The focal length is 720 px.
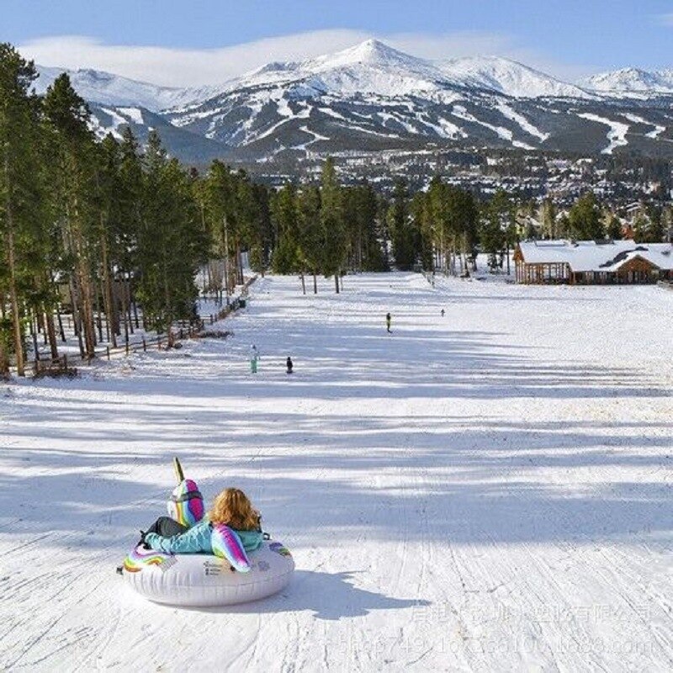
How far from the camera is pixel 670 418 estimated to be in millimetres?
22078

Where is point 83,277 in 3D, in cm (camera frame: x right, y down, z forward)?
(-1236, -290, 3500)

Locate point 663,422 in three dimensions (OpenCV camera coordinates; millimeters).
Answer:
(9812, 2589, 21484)

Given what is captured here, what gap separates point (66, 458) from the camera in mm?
17281

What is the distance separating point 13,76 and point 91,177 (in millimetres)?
6716

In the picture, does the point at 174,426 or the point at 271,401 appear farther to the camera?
the point at 271,401

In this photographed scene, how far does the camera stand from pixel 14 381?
2666 cm

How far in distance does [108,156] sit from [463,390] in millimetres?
24593

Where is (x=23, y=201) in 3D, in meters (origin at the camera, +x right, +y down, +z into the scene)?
(-11.44, -4.94, 26.20)

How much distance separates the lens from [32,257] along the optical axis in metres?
27.4

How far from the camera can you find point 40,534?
11844mm

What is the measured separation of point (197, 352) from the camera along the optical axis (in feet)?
119

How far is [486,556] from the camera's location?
10875mm

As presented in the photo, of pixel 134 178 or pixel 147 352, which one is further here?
pixel 134 178

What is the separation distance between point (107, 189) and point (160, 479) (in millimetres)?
25396

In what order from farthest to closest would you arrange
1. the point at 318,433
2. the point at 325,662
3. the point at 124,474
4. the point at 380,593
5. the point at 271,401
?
the point at 271,401
the point at 318,433
the point at 124,474
the point at 380,593
the point at 325,662

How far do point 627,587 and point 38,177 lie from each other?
81.7 feet

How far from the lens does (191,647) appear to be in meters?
8.02

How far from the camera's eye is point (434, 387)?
2830cm

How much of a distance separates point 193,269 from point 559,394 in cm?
2814

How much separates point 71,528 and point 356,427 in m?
10.4

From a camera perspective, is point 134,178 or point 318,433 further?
point 134,178

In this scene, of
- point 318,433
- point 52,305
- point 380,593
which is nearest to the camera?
point 380,593
